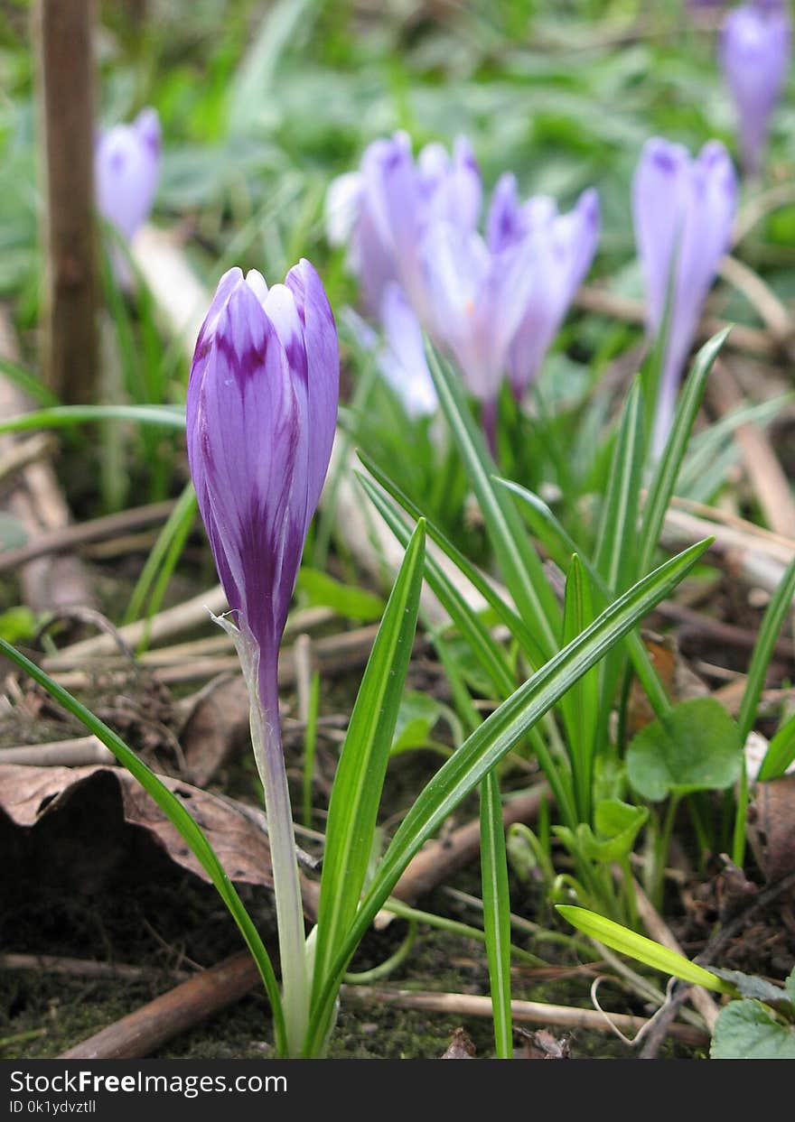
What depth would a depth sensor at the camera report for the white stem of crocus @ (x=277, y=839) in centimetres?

24.8 cm

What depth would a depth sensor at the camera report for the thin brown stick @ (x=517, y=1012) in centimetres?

27.5 cm

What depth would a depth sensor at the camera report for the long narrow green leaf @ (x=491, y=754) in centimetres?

24.3 cm

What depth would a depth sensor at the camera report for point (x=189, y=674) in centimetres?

36.2 cm

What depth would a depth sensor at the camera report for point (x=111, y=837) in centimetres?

29.1 cm

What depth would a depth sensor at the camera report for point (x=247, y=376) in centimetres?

22.5 cm

